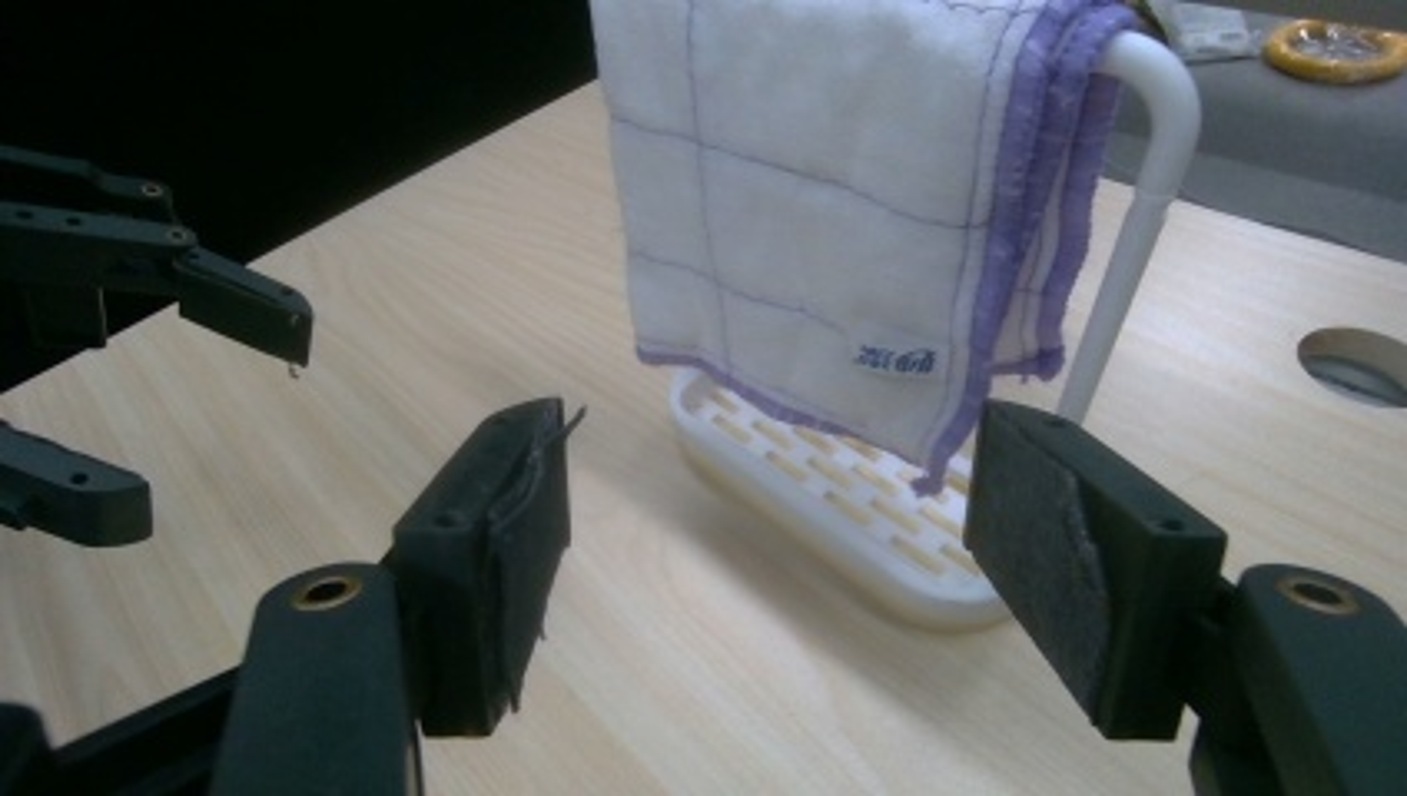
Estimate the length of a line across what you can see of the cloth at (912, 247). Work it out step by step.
Physical size ~ 13.8 cm
Opposite edges: (628, 247), (1083, 247)
Size in pixels = 1083 - 628 = 455 px
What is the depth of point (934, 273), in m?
0.175
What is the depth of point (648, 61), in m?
0.198
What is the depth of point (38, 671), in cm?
29.1
